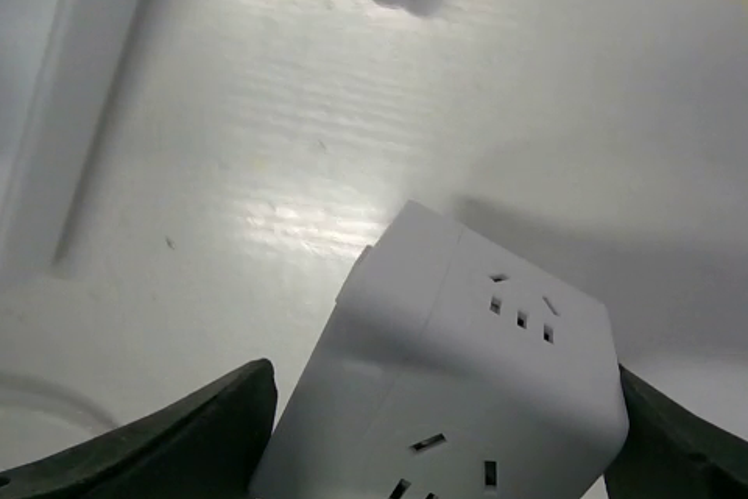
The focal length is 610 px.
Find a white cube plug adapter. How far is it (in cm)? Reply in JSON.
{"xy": [454, 414], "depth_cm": 11.5}
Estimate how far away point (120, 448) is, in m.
0.091
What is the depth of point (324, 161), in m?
0.185
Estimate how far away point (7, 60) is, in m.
0.158
